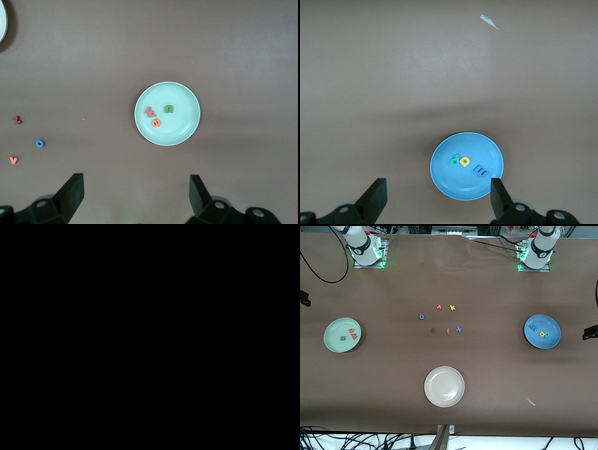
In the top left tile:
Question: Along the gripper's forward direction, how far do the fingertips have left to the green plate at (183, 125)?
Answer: 40.5 centimeters

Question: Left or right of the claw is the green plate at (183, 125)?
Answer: right

